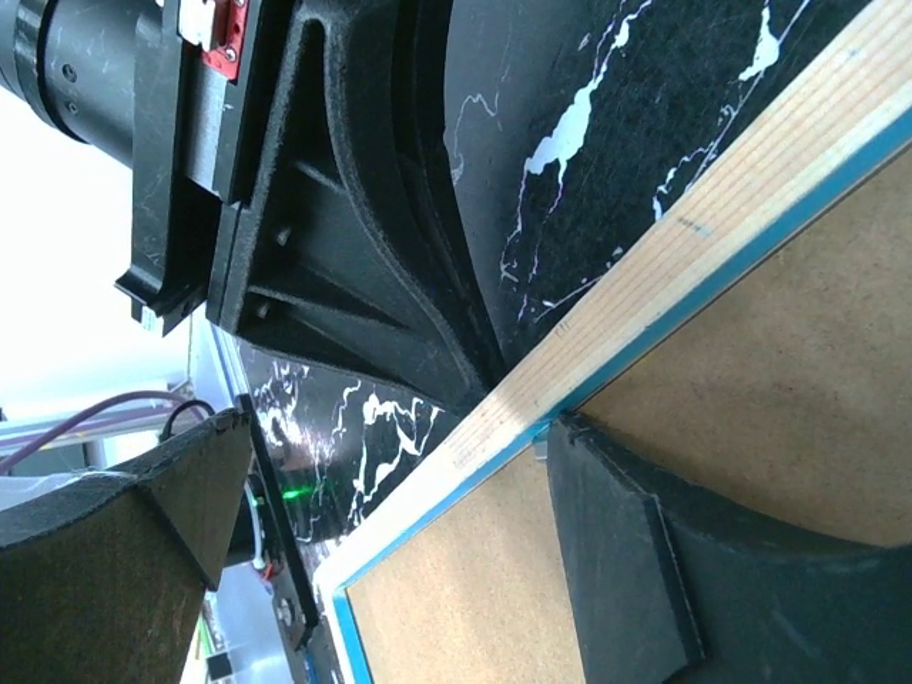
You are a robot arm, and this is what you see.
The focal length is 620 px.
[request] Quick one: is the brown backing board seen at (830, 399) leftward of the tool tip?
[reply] no
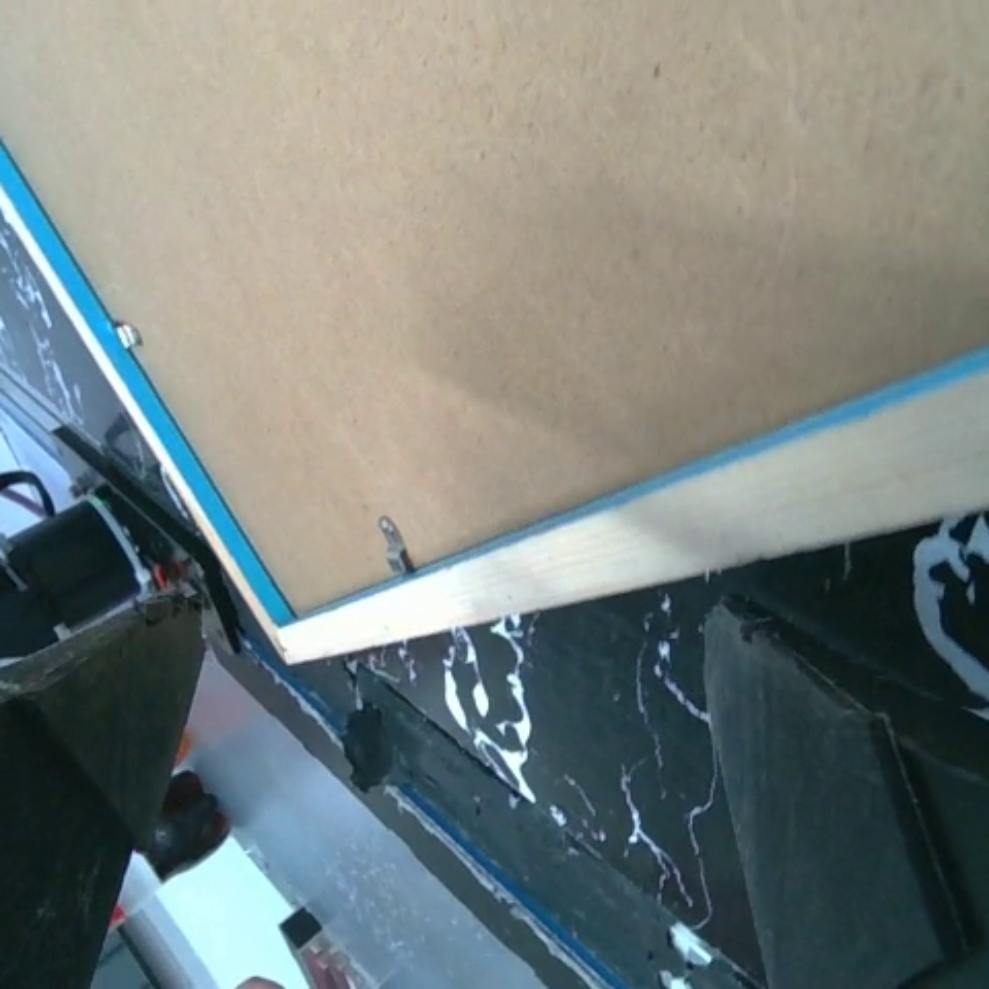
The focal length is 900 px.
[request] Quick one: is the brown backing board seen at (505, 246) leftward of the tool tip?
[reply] no
